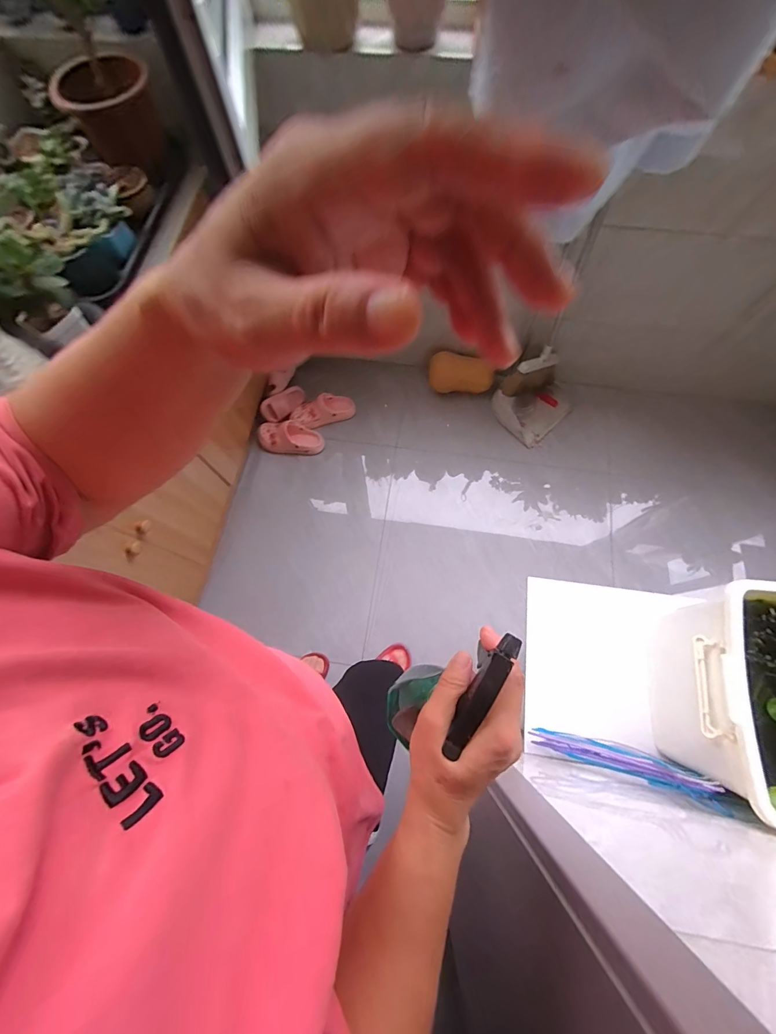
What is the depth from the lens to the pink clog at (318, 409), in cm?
143.5
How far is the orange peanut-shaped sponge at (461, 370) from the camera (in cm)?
142.2
